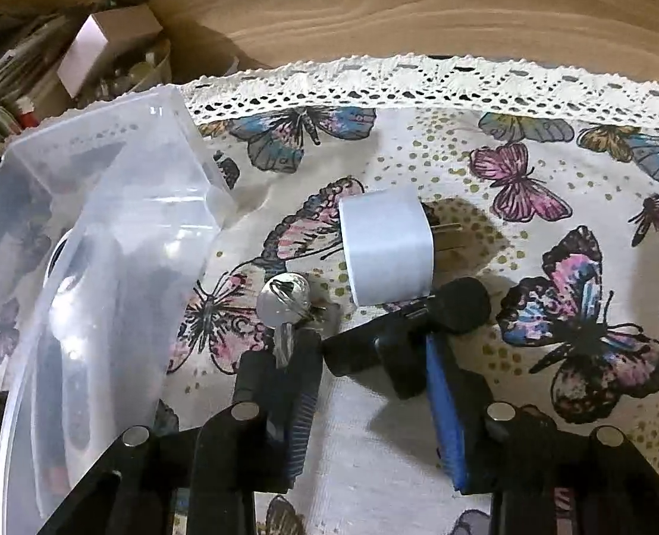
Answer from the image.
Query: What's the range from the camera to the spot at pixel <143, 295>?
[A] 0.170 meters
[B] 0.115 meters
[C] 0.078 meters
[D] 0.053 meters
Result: [A] 0.170 meters
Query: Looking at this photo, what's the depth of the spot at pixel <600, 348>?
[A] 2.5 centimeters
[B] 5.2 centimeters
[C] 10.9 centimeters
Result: [C] 10.9 centimeters
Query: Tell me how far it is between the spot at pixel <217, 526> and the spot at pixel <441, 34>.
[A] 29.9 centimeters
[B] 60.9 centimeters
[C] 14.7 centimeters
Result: [A] 29.9 centimeters
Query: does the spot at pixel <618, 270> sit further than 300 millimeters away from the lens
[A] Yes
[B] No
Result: [B] No
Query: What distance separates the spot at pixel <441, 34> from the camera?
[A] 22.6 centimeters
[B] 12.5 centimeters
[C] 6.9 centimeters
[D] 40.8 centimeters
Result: [A] 22.6 centimeters
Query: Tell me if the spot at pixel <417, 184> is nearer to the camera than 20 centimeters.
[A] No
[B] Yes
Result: [B] Yes
